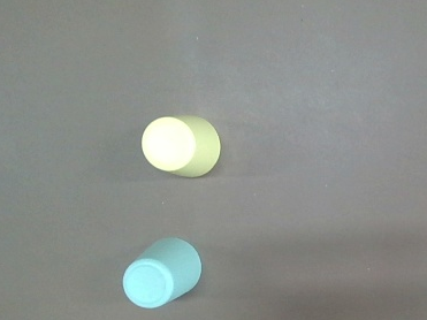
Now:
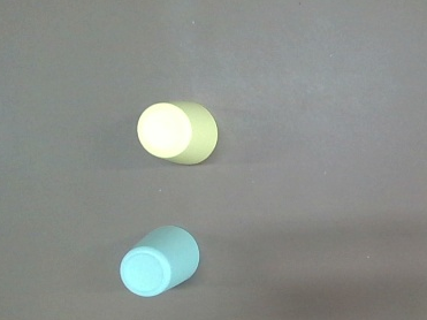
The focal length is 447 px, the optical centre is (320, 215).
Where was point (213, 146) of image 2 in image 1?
[216, 159]
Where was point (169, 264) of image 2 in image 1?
[172, 275]
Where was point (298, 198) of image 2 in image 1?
[300, 210]
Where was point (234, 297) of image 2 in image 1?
[235, 308]
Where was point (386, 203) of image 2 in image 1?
[386, 215]
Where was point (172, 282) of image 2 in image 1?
[174, 293]
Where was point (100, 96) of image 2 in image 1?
[105, 109]
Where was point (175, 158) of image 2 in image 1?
[178, 171]
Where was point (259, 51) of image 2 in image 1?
[262, 66]
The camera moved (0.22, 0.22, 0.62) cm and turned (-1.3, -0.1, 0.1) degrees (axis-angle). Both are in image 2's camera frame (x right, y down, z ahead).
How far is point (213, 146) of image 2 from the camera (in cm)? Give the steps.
In image 1: (216, 159)
Lens distortion: small
Without the rotation = (216, 159) rotated by (1.3, 0.1, -0.1) degrees = (216, 149)
Parallax in x = 216 - 213 = 3 px, too small to triangulate
Estimated depth ≈ 53.5 cm
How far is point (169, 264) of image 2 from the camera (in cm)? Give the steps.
In image 1: (172, 275)
Lens distortion: small
Without the rotation = (172, 275) rotated by (1.3, 0.1, -0.1) degrees = (173, 265)
Parallax in x = 173 - 169 = 4 px, too small to triangulate
Estimated depth ≈ 48.2 cm
